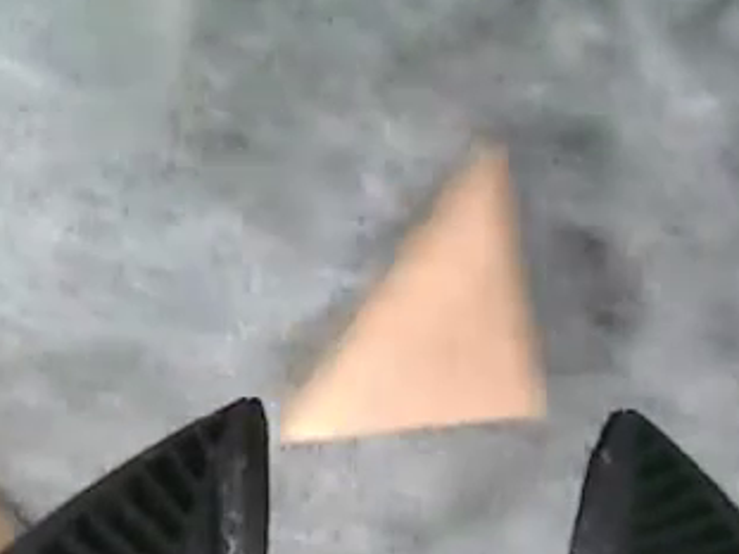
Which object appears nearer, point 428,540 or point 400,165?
point 400,165

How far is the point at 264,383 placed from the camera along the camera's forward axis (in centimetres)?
14.7

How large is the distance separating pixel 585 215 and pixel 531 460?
3.5 cm

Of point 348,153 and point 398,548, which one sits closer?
point 348,153

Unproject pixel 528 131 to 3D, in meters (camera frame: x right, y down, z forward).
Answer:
(0.019, -0.017, 0.130)

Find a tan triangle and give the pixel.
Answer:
(440, 322)

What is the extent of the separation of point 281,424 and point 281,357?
0.010 meters

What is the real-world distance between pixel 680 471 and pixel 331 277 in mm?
50

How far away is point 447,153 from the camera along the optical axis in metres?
0.132

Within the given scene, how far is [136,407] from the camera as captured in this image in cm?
15.0

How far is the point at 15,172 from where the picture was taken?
138 mm

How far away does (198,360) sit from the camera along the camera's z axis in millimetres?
147

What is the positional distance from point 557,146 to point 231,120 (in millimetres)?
40

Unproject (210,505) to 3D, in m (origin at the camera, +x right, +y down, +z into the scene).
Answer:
(-0.017, 0.024, 0.112)

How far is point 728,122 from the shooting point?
0.416 feet

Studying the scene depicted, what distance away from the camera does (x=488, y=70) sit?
127 mm

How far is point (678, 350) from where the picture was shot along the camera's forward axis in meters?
0.139
